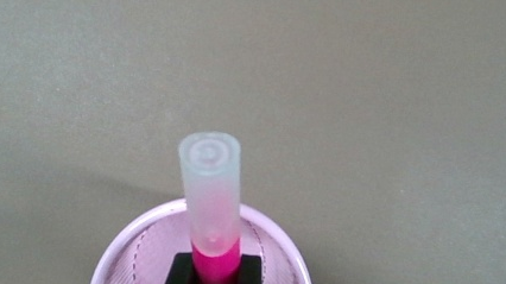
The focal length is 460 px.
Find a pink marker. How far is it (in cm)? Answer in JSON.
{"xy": [209, 156], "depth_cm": 11.5}
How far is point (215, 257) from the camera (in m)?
0.135
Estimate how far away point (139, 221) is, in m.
0.181
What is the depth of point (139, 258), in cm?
25.4
